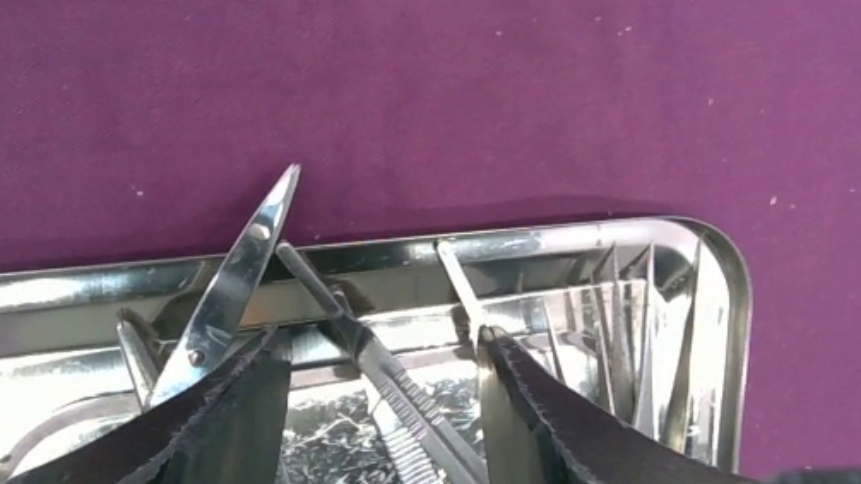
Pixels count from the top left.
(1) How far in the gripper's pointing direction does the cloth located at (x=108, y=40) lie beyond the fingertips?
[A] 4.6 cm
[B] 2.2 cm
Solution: [A] 4.6 cm
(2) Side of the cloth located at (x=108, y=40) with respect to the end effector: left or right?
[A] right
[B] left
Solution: [B] left
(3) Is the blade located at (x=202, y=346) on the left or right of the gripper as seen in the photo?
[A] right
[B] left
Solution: [B] left
